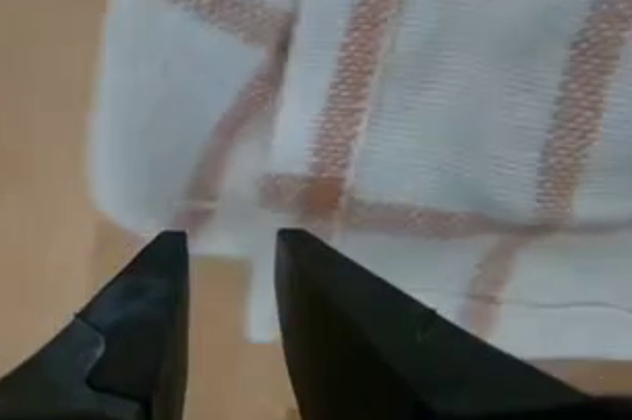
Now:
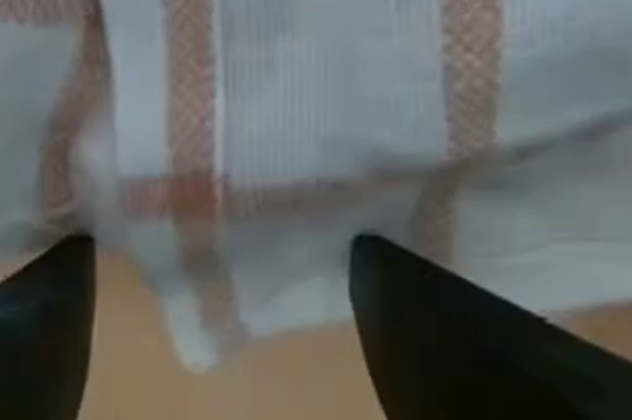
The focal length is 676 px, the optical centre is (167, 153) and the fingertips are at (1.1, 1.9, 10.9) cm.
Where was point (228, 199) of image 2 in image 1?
[349, 207]
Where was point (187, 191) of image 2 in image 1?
[318, 193]
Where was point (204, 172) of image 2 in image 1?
[336, 180]
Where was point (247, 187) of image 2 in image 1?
[366, 200]
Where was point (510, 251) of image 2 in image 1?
[553, 303]
